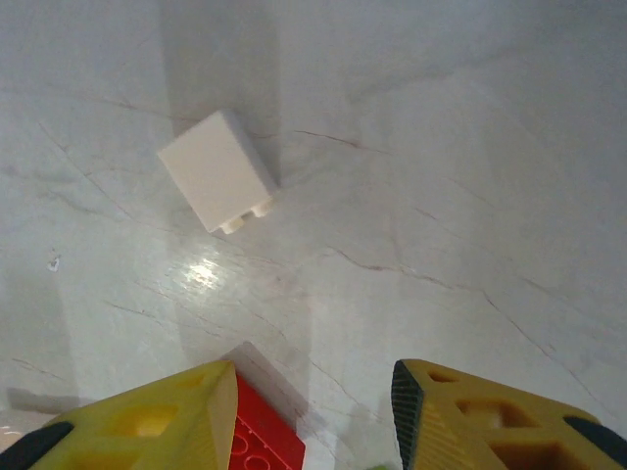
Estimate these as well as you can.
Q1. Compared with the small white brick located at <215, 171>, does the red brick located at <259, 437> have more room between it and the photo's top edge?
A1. yes

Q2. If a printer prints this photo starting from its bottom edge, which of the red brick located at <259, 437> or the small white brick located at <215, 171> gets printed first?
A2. the red brick

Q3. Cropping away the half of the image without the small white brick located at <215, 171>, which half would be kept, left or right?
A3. left

